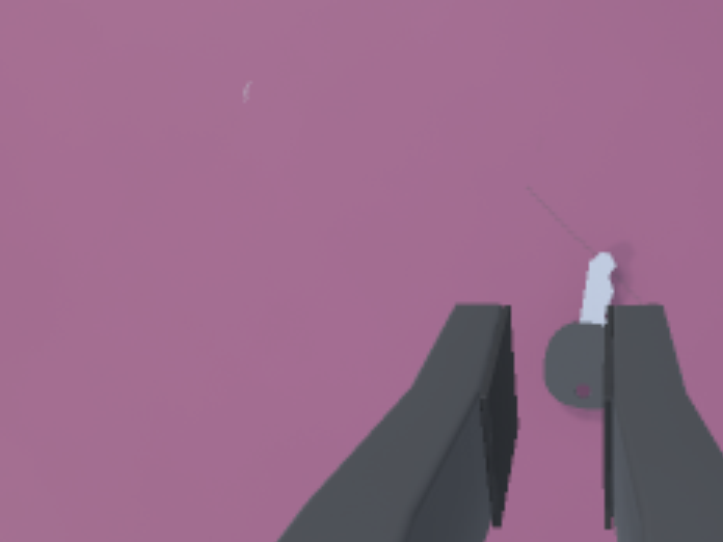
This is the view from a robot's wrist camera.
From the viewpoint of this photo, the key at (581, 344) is 22.5 centimetres away.
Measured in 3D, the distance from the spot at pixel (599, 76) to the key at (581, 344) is 7.2 centimetres.
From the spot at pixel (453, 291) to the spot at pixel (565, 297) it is 3.0 centimetres.
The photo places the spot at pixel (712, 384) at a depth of 21.9 centimetres.
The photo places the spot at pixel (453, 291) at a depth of 23.7 centimetres.
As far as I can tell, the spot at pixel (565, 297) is 22.9 centimetres from the camera.
